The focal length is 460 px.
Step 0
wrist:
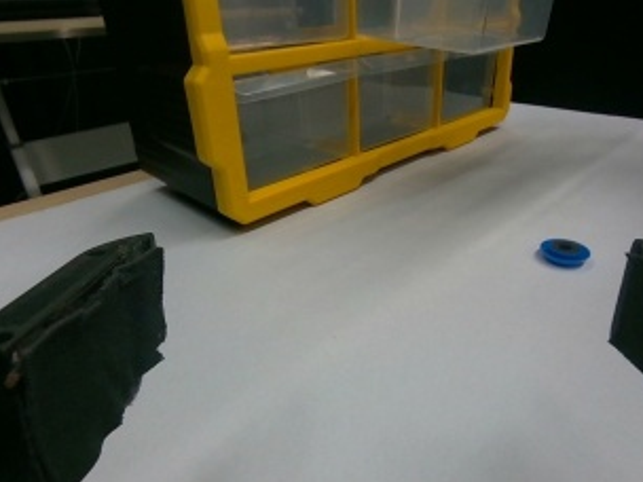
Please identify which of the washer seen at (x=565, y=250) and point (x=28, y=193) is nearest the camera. washer seen at (x=565, y=250)
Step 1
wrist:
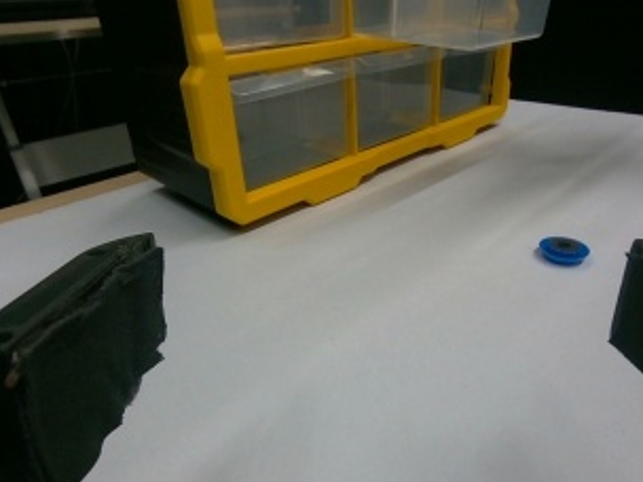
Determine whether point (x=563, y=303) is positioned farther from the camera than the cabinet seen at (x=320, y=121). no
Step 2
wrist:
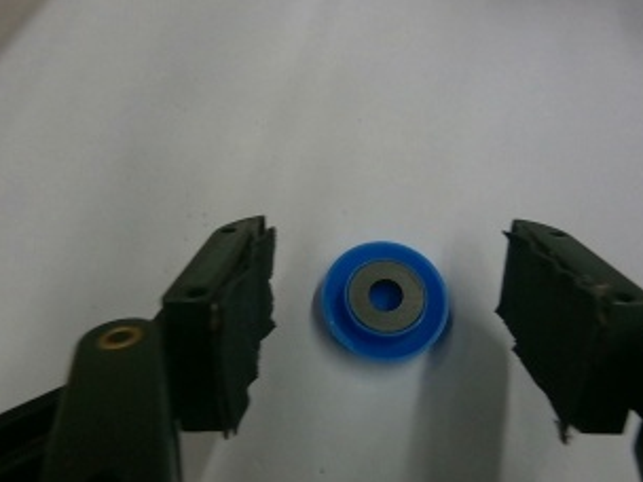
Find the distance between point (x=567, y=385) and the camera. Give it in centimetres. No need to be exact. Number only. 7
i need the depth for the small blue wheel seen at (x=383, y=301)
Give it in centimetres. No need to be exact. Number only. 11
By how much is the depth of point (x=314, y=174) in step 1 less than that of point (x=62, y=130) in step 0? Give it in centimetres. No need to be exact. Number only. 137
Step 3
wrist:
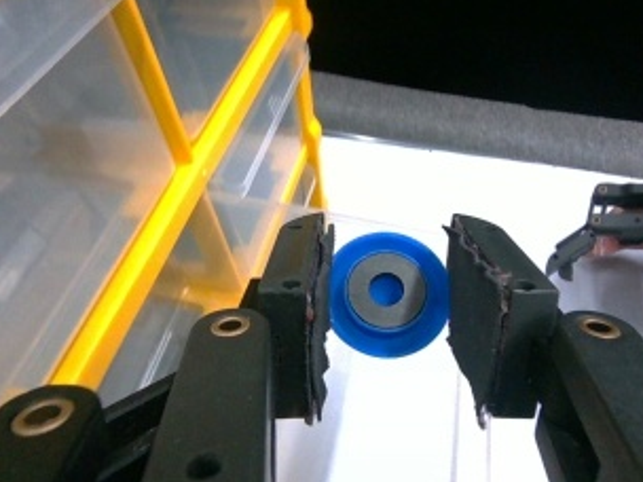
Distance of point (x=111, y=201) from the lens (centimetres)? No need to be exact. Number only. 15
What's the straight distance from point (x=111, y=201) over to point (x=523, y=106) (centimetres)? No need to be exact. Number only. 149
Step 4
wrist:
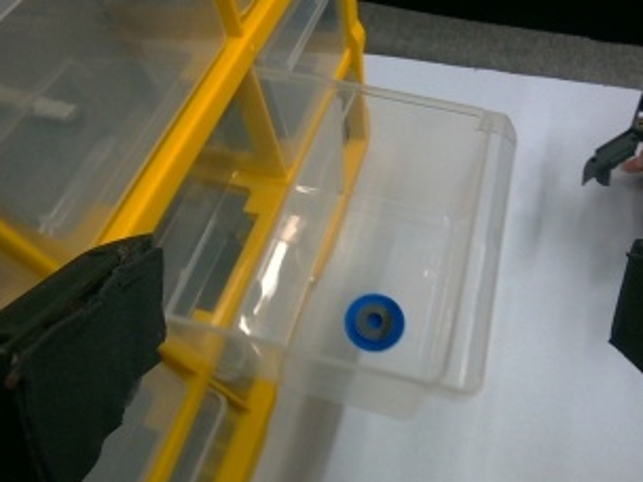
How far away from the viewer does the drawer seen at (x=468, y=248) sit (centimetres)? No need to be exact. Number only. 16
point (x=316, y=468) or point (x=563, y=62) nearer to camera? point (x=316, y=468)
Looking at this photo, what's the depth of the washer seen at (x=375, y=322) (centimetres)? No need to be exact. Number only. 22
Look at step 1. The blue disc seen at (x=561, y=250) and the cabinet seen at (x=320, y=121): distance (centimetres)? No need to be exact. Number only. 20
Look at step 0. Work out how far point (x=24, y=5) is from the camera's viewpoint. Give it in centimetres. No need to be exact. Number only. 134
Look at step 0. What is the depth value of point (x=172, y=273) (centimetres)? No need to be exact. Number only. 30
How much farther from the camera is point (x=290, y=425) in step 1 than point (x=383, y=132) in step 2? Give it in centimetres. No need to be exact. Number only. 5
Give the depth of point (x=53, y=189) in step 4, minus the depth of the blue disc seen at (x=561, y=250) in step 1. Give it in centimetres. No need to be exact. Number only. -14
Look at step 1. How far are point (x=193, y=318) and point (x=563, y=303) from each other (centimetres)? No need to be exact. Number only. 20
